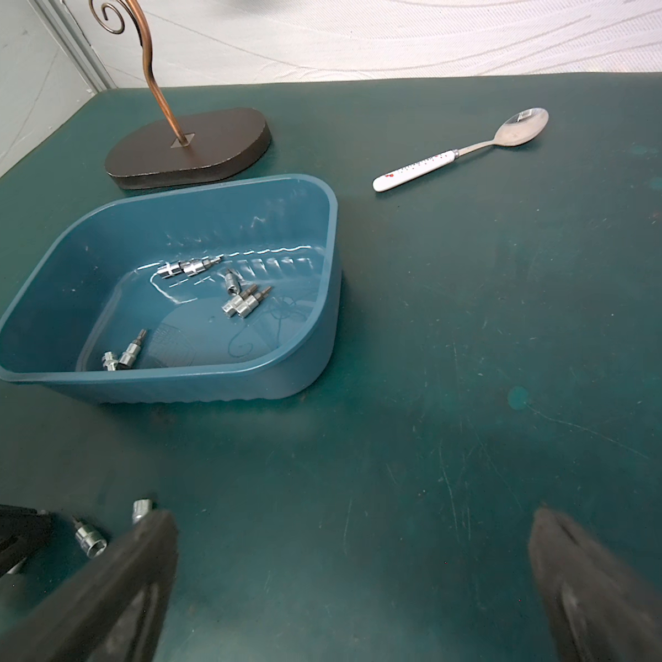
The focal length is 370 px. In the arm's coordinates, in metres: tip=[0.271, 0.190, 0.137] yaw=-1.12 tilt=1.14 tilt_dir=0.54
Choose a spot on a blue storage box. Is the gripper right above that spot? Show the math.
Blue storage box: at (95, 295)
Where the gripper would land: (398, 592)
Offset right in the picture ≈ -0.257 m
Offset up in the picture ≈ 0.210 m
Picture right, in the arm's axes = (cos(yaw), sin(yaw)) = (cos(-1.12), sin(-1.12)) = (0.436, -0.900)
Picture up, in the arm's axes = (-sin(yaw), cos(yaw)) = (0.900, 0.436)
Move = offset right × picture right + offset up × picture up = -0.257 × (0.436, -0.900) + 0.210 × (0.900, 0.436) = (0.077, 0.323) m
Goal = tip + move = (0.271, 0.190) + (0.077, 0.323) = (0.348, 0.513) m
Length of the move = √(0.077² + 0.323²) = 0.332 m
Lined up (within 0.02 m)? 0.332 ≥ 0.02, so no
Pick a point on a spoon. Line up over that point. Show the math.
Spoon: at (525, 125)
Where the gripper would land: (398, 592)
Offset right in the picture ≈ 0.161 m
Offset up in the picture ≈ 0.369 m
Picture right, in the arm's axes = (cos(yaw), sin(yaw)) = (cos(-1.12), sin(-1.12)) = (0.436, -0.900)
Picture up, in the arm's axes = (-sin(yaw), cos(yaw)) = (0.900, 0.436)
Move = offset right × picture right + offset up × picture up = 0.161 × (0.436, -0.900) + 0.369 × (0.900, 0.436) = (0.402, 0.016) m
Goal = tip + move = (0.271, 0.190) + (0.402, 0.016) = (0.673, 0.206) m
Length of the move = √(0.402² + 0.016²) = 0.402 m
Lined up before the move (within 0.02 m)? 0.402 ≥ 0.02, so no
